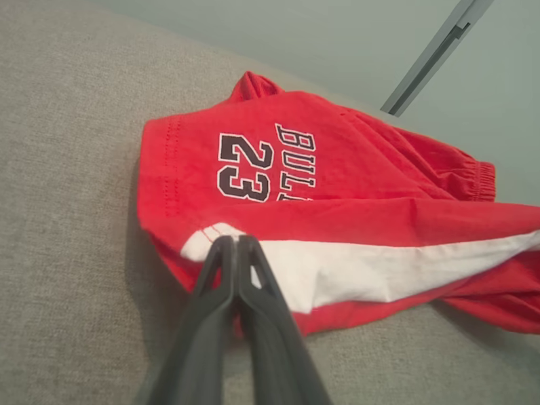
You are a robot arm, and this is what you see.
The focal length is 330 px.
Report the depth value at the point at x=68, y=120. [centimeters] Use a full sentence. The point at x=68, y=120 lies at roughly 18.7 cm from the camera.
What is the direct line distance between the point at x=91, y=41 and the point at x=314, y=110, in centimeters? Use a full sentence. The direct distance between the point at x=91, y=41 and the point at x=314, y=110 works out to 19.5 cm.
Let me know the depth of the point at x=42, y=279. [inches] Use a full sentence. Along the camera's viewing axis, the point at x=42, y=279 is 4.9 in out.
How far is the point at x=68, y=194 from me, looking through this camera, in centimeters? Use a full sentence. The point at x=68, y=194 has a depth from the camera of 15.4 cm.
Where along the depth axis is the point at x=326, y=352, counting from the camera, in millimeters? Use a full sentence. Seen from the camera, the point at x=326, y=352 lies at a depth of 165 mm.
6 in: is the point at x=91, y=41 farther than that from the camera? Yep
